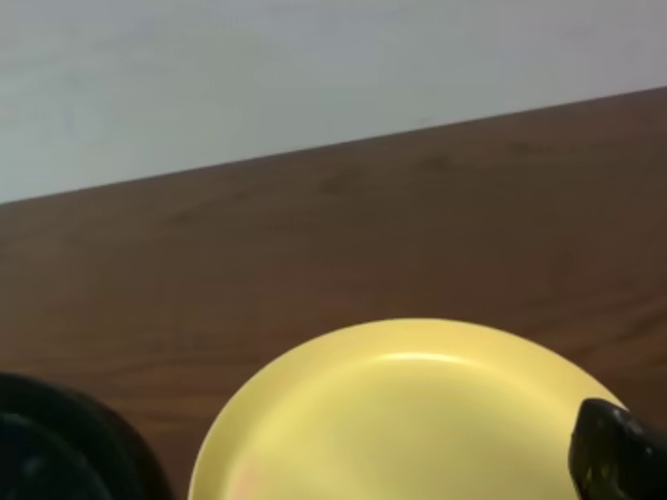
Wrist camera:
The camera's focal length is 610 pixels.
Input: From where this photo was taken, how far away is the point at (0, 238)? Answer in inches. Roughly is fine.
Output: About 22 inches
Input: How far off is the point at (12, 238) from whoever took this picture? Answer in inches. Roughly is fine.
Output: About 22 inches
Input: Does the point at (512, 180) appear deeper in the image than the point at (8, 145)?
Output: Nope
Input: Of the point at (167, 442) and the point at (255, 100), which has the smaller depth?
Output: The point at (167, 442)
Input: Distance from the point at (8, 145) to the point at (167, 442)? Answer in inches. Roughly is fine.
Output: About 16 inches
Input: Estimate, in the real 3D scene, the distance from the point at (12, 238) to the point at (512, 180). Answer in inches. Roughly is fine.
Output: About 18 inches
